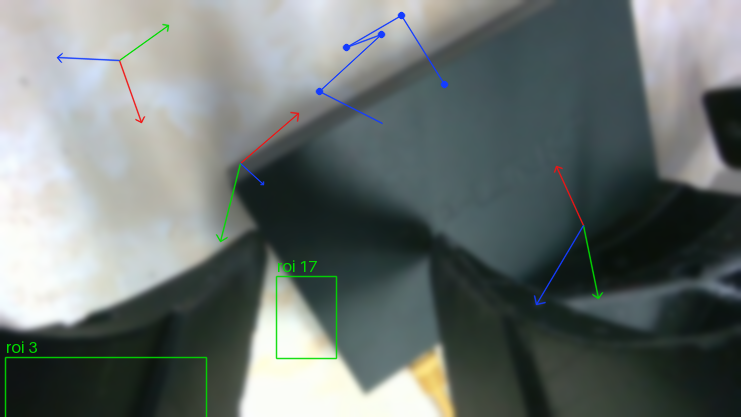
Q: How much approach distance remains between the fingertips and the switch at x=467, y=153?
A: 2.3 cm
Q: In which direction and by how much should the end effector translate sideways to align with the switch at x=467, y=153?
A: 4.4 cm right
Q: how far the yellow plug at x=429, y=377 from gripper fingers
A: 8.1 cm
